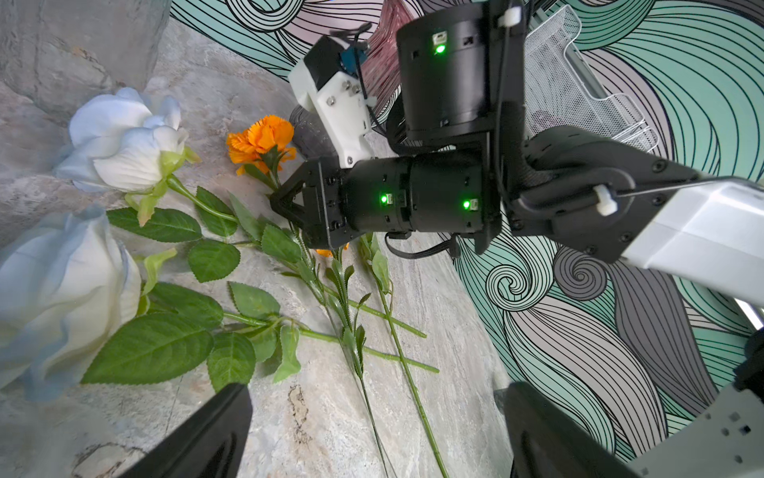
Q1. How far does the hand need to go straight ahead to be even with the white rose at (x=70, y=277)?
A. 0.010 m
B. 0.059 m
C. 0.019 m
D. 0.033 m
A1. D.

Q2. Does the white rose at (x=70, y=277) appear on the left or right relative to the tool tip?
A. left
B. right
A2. A.

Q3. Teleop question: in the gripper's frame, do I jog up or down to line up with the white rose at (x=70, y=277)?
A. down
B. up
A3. B.

